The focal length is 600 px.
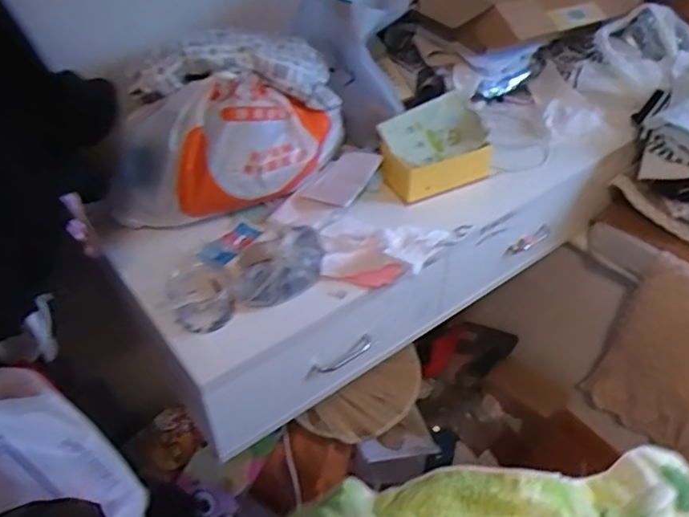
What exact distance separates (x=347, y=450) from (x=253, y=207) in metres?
0.617

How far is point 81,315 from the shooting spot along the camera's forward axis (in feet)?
2.972

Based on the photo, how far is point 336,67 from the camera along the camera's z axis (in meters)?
0.980

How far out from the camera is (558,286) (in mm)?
1381

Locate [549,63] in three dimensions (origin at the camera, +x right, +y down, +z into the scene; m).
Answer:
(0.411, -0.391, 1.182)

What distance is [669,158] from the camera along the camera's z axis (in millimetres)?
1031

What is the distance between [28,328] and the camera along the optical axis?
0.773 metres

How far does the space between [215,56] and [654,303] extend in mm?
865

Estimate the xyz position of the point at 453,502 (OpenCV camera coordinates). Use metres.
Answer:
(0.094, 0.209, 0.509)

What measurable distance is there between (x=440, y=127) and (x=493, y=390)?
0.755 meters

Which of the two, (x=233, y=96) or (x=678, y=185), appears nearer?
(x=233, y=96)

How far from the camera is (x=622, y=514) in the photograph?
54.2cm

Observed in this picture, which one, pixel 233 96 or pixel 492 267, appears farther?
pixel 492 267

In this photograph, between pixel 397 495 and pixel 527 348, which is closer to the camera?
pixel 397 495

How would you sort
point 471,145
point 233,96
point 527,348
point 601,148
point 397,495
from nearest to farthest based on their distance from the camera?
point 397,495, point 233,96, point 471,145, point 601,148, point 527,348

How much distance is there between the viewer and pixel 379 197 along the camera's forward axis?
0.982 metres

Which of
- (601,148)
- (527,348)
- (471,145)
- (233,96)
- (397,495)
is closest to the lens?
(397,495)

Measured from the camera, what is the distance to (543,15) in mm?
1065

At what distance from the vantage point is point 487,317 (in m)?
1.469

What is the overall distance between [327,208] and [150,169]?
269 mm

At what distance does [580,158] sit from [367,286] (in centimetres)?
51.0

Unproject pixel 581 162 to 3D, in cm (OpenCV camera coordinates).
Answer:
(43.4, -17.6, 108.2)

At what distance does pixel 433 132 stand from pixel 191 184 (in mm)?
416
